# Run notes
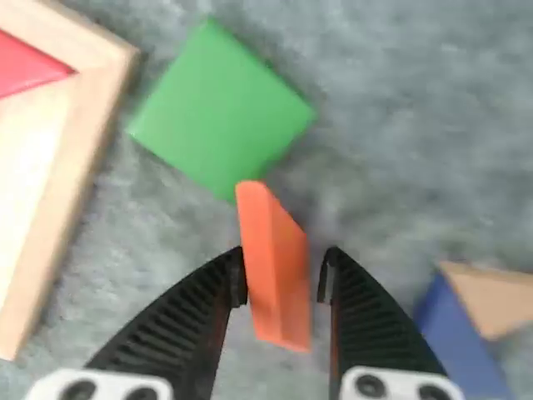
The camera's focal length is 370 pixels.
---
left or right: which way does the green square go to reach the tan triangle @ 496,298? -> Right
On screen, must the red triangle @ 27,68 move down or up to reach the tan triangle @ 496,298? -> Down
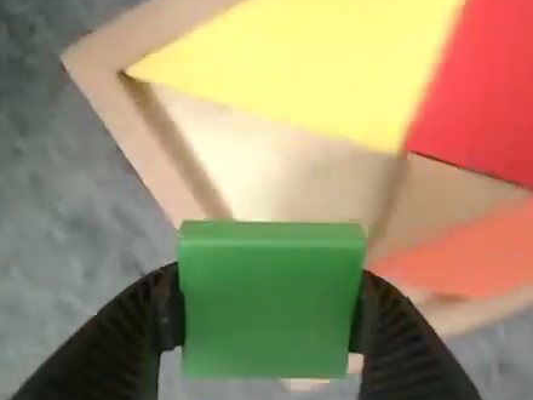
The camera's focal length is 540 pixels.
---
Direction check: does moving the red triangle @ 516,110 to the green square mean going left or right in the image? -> Left
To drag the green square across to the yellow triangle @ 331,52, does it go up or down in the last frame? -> Up
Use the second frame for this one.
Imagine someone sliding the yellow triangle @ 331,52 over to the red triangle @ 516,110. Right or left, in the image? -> Right
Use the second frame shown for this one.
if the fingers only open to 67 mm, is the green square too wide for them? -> No
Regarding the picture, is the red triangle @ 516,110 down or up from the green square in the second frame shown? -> Up
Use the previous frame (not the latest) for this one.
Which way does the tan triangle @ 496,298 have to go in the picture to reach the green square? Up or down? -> Up
